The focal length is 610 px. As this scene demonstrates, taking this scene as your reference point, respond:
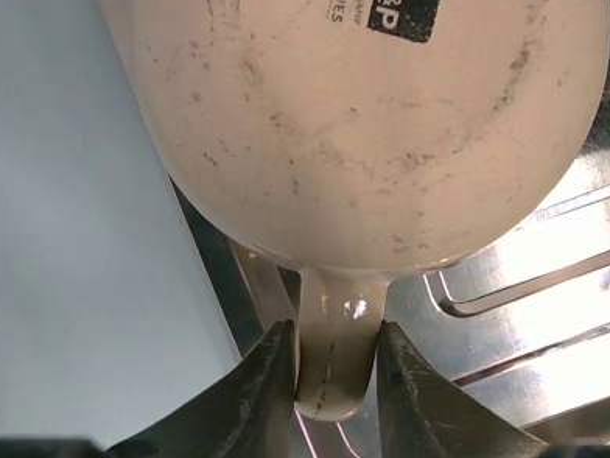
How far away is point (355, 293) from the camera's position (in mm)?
123

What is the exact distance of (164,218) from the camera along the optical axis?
0.19 metres

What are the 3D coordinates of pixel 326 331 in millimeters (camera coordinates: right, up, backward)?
(4, -21, -127)

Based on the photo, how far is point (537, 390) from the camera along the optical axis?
0.20 metres

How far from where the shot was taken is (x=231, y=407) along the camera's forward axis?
3.58 inches

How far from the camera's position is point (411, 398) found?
0.09 m

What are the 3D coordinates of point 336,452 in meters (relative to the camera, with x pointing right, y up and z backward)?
(0.011, -0.073, -0.196)

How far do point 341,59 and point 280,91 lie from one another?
0.01 meters

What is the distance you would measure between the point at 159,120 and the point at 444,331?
0.402 ft

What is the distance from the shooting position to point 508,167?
10.2 cm

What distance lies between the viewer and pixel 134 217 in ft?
0.63

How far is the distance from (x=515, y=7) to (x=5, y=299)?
0.561 ft

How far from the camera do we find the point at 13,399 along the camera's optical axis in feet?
0.65

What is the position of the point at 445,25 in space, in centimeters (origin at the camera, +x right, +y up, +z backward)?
(2.2, 3.2, -9.5)

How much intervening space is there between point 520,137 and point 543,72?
0.01m

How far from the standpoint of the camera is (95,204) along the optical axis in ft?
0.63

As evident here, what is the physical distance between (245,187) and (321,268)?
22 millimetres

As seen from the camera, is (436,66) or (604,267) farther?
(604,267)

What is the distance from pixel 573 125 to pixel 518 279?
0.10 m

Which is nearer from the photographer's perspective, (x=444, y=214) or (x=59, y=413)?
(x=444, y=214)

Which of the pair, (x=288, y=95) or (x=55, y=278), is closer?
(x=288, y=95)
